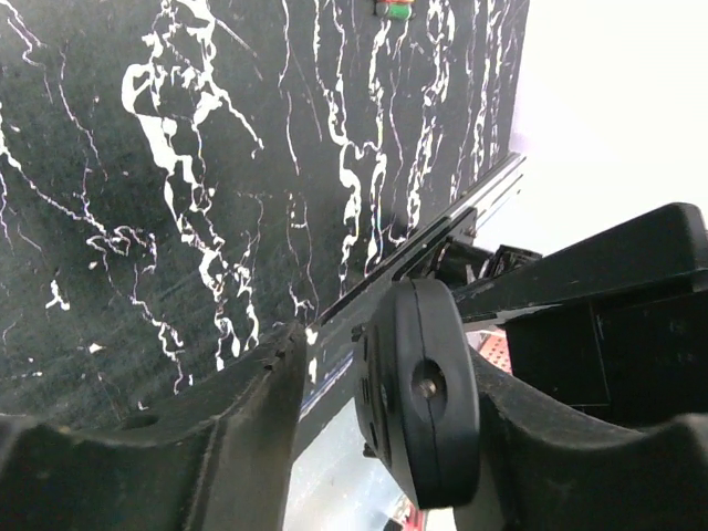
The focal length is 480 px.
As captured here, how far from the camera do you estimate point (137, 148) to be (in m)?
0.223

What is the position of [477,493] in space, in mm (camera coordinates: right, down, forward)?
(22, 40, 83)

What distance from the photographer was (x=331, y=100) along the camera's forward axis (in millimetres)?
325

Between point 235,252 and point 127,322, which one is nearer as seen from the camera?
point 127,322

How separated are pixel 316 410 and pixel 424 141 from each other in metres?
0.272

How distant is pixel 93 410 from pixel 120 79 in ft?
0.529

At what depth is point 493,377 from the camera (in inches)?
3.73

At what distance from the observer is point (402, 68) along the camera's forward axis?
0.385 m

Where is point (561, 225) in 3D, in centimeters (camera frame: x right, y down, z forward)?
(33.7, -6.6, 76.0)

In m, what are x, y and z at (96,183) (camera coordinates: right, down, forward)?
(-0.112, -0.036, 0.212)

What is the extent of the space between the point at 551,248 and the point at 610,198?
13.1 cm

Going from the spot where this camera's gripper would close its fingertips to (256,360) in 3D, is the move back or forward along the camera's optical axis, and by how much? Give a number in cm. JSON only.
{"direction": "back", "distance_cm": 4.2}

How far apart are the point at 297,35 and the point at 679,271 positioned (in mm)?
237

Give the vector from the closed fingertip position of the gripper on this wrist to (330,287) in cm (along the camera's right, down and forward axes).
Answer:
(-2.3, -0.1, 24.8)

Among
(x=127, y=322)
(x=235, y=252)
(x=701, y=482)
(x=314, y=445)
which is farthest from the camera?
(x=314, y=445)

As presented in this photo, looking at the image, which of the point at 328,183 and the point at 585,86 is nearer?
the point at 328,183

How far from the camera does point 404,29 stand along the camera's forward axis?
14.56 inches

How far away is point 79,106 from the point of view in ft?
0.645

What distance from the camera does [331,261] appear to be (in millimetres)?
388

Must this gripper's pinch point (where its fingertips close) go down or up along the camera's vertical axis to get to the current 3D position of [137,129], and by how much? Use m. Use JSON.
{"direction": "up", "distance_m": 0.080}

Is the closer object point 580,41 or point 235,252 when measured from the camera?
point 235,252

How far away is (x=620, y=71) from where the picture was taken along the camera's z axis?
60.8cm

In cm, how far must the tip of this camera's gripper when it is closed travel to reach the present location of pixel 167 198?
14.5

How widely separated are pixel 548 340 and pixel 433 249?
1.150 feet

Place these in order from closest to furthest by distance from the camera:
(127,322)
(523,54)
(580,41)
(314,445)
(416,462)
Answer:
1. (416,462)
2. (127,322)
3. (314,445)
4. (580,41)
5. (523,54)

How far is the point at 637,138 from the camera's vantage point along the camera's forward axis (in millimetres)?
633
